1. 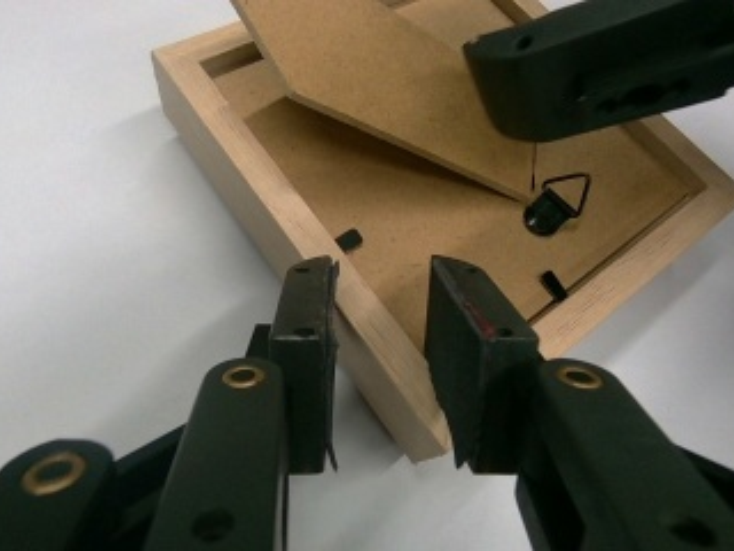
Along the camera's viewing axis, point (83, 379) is 11.2 cm out.
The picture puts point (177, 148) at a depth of 14.7 cm.
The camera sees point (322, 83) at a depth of 10.8 cm.
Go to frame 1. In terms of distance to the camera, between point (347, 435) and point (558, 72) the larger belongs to point (347, 435).
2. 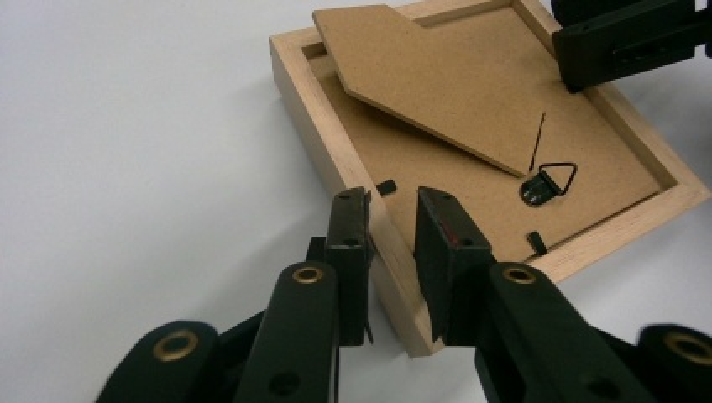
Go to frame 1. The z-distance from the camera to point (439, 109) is 12.5 cm.
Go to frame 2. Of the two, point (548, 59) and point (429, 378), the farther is point (548, 59).
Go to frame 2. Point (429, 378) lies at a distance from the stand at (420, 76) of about 10.0 cm.
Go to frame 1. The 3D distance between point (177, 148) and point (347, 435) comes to 9.7 cm.
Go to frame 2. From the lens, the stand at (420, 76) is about 12.3 cm away.
